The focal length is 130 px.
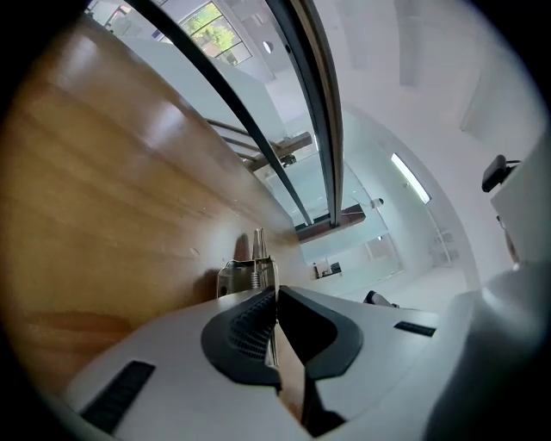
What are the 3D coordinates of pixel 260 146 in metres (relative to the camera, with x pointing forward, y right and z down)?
(0.364, -0.046, -0.230)

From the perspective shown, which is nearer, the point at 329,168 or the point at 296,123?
the point at 329,168

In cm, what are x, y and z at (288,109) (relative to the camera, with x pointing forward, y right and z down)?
(245.8, 31.5, -260.6)

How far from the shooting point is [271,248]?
26.7cm

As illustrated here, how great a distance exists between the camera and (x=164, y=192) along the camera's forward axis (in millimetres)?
91

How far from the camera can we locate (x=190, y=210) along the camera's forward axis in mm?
113

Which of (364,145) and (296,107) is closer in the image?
(296,107)

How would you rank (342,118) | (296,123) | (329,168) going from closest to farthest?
(342,118) → (329,168) → (296,123)

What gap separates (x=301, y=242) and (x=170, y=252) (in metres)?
1.272

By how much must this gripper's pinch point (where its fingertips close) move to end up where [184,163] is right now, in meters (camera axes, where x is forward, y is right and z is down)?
(0.011, -0.110, -0.119)

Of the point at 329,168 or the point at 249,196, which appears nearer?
the point at 249,196

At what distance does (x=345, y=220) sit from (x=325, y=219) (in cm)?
27.3

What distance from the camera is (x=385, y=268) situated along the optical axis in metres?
2.420

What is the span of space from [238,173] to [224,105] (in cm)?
166.8

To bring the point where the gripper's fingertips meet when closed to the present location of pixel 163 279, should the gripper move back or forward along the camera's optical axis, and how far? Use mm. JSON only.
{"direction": "back", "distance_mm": 43}

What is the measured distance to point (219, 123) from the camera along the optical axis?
4.377ft

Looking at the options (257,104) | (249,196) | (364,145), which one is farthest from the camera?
(364,145)

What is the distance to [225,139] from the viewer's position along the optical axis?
1.551m

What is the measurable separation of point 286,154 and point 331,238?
6.885 ft

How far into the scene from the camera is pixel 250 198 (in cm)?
25.8

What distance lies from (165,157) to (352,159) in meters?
4.095

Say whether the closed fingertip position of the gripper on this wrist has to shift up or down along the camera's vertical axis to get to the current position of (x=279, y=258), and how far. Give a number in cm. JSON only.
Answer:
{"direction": "down", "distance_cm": 3.0}

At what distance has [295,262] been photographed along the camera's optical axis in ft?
1.303

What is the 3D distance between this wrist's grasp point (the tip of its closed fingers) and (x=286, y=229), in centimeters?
33.4

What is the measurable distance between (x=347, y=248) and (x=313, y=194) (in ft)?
5.253

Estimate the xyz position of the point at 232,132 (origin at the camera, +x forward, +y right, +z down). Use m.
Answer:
(1.488, -0.578, -1.199)

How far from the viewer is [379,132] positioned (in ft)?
4.158
